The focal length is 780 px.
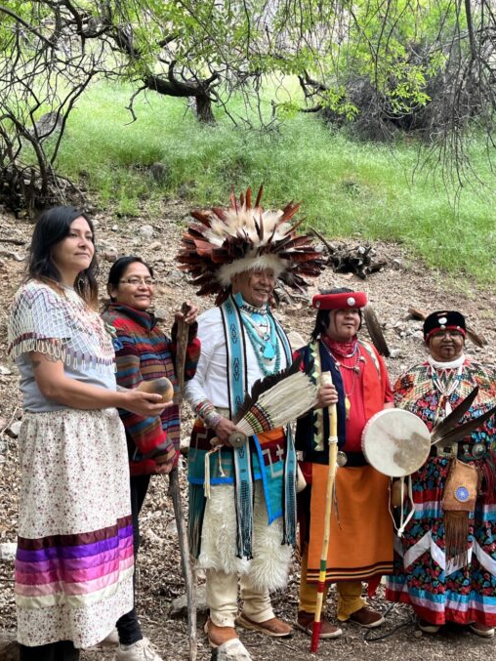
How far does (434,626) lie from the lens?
13.7ft

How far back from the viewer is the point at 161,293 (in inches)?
314

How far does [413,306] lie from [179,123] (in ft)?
22.0

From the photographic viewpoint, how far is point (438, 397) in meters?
4.22

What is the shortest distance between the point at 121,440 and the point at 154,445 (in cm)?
37

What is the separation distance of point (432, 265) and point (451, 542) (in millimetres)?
6258

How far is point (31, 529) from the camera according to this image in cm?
276

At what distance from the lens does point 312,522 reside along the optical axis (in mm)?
4045

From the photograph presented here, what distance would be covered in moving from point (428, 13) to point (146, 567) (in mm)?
3377

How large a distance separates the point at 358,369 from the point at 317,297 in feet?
1.49

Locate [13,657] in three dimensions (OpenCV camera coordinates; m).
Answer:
(-0.93, 1.30, 3.10)

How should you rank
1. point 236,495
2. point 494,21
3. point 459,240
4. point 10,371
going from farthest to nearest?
1. point 459,240
2. point 10,371
3. point 236,495
4. point 494,21

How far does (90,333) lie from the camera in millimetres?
2918

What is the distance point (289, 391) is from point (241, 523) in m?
0.68

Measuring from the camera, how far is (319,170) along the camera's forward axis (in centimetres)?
1189

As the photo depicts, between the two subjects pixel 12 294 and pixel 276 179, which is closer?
pixel 12 294

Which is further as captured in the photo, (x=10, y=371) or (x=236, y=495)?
(x=10, y=371)

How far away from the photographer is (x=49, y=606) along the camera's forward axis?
2781mm

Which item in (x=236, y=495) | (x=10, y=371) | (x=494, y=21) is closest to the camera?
(x=494, y=21)

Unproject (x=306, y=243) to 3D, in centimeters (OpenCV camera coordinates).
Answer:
(30, -45, 405)

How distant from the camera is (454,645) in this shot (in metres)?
4.07

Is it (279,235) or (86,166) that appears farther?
(86,166)

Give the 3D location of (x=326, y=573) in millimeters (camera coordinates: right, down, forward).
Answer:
(409, 1264, 4025)
